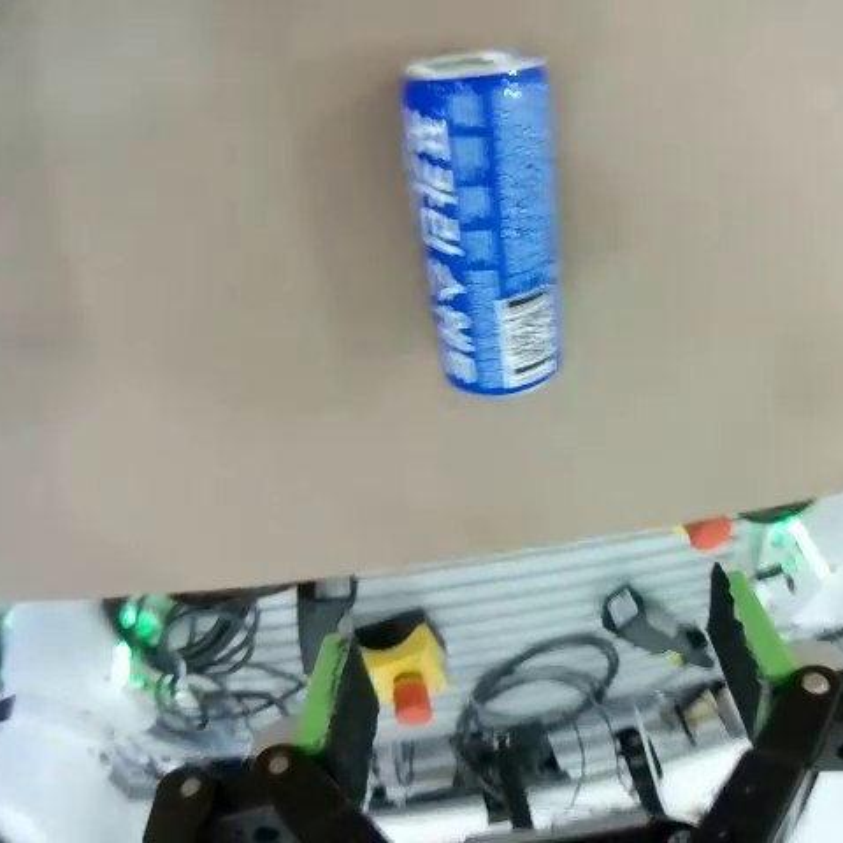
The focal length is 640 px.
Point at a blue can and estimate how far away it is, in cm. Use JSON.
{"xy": [476, 106], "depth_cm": 18.5}
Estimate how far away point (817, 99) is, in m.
0.250
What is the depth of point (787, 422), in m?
0.381
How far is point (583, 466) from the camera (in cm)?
36.2
